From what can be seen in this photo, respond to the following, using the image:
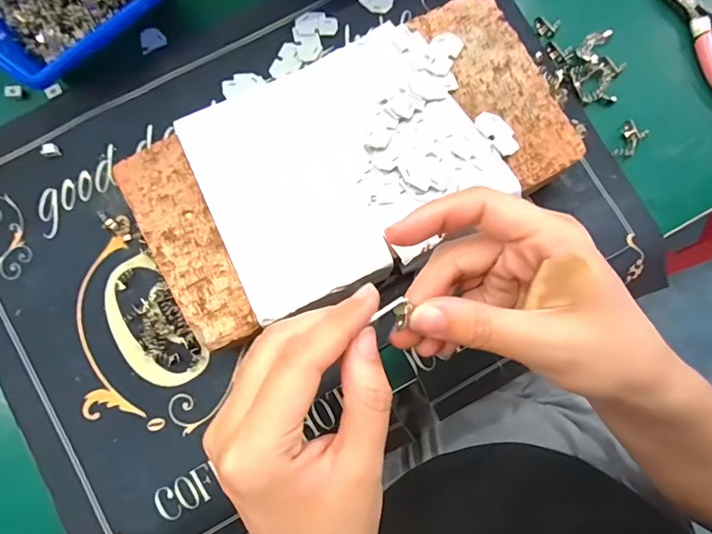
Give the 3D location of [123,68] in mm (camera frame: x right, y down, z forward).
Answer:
(-147, -125, 286)

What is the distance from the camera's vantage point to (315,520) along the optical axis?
0.160 m

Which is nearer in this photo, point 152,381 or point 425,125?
point 425,125

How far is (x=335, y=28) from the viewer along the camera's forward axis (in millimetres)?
288

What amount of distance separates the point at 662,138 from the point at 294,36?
0.243 m

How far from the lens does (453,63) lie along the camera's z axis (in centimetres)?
23.9

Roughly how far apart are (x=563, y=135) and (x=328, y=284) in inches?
5.78

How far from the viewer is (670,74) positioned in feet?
0.952

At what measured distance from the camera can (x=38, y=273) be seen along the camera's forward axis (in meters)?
0.269

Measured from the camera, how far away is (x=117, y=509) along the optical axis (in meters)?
0.253

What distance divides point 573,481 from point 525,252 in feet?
0.655

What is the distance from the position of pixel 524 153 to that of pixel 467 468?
0.717ft

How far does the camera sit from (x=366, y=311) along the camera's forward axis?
6.97 inches

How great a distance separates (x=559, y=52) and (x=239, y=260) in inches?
9.49

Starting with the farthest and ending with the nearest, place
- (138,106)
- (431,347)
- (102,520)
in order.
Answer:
(138,106) > (102,520) > (431,347)

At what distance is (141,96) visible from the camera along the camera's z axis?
284mm

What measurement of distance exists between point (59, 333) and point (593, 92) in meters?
0.360

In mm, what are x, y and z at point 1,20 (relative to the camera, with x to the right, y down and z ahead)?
(-208, -145, 267)

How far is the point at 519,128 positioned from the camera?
0.780 ft

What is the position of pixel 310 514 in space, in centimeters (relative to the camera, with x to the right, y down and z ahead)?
(-1.6, 8.9, 15.9)

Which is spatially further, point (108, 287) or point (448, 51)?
point (108, 287)

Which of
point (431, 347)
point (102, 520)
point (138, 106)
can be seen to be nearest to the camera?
point (431, 347)
